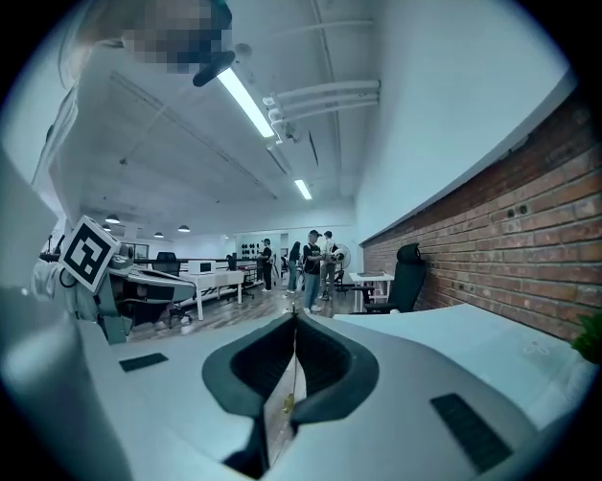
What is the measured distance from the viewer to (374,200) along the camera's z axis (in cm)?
222.1

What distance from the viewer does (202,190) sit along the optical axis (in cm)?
412.3

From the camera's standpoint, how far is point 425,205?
0.894m

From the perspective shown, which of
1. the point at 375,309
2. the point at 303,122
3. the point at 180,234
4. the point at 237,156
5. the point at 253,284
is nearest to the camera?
the point at 375,309

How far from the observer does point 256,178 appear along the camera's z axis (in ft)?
12.530

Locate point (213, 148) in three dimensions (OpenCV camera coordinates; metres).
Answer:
(-1.820, -1.959, 2.450)

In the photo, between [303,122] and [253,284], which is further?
[253,284]

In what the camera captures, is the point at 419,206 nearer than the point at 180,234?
Yes

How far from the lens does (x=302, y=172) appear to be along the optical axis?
2874mm

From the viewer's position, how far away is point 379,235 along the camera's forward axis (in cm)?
249.9

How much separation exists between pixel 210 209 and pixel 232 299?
3.576 m

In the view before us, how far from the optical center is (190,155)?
252.1 cm

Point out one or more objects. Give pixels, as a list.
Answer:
- room among white desks (176, 282)
- brick wall (492, 253)
- handle (289, 401)

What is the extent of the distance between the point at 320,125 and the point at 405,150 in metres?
1.727

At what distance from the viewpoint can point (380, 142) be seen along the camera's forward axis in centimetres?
150.7

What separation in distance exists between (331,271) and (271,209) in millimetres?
3018

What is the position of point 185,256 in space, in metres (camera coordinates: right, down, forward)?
(-4.251, 0.556, 4.427)

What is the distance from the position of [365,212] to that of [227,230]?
444.6 cm
